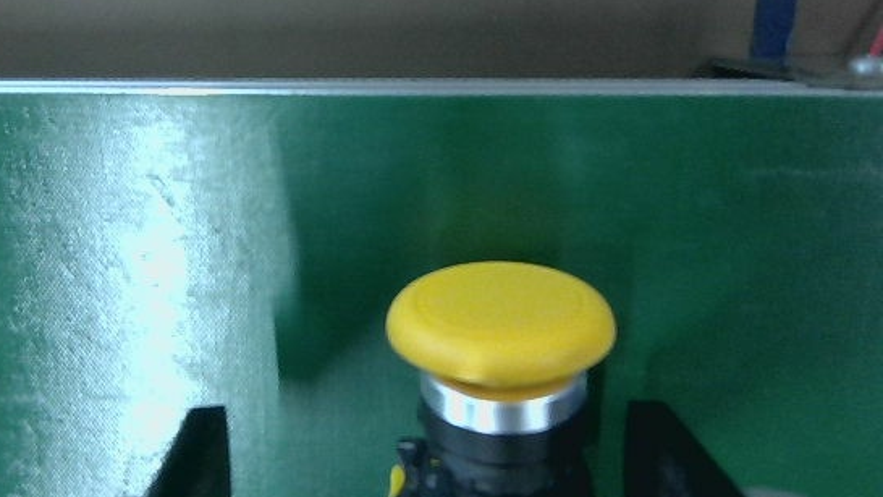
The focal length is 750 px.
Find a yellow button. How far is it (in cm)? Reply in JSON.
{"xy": [485, 324], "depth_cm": 13.2}
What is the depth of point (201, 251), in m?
0.161
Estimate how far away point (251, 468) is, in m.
0.168
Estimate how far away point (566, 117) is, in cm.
14.5
